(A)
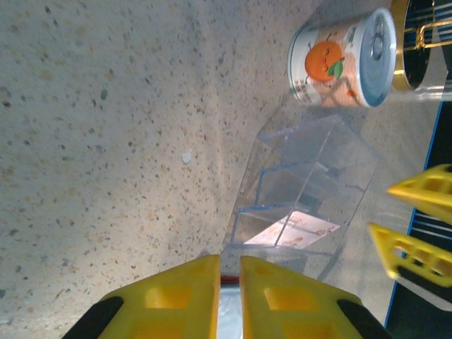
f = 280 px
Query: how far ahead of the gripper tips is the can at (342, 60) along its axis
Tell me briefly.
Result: 6.0 inches forward.
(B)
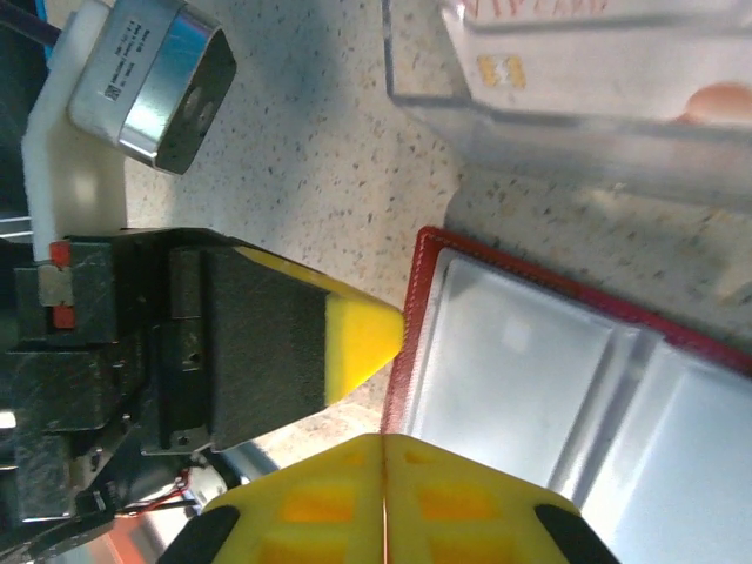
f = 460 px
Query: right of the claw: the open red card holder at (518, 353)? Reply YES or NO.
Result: YES
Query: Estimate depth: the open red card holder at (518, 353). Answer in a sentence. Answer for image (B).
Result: I'd say 5.7 inches.
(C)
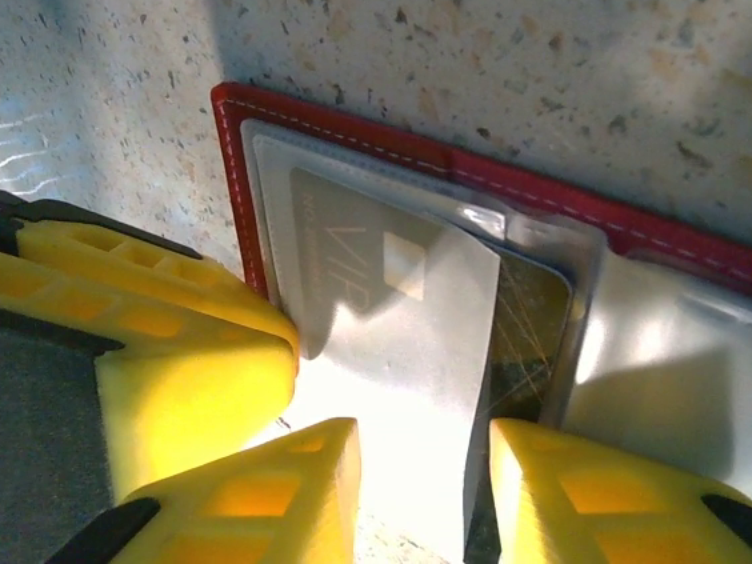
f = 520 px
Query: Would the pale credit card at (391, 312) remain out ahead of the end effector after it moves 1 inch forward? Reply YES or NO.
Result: NO
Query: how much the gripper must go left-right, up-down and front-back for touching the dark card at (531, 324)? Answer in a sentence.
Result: That's 0.6 inches right, 1.1 inches up and 0.2 inches back.
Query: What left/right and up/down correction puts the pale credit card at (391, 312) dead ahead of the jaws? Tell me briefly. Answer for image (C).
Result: 0.3 inches left and 0.8 inches up, then it's aligned.
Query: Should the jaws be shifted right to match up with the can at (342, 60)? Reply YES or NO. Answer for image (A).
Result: YES
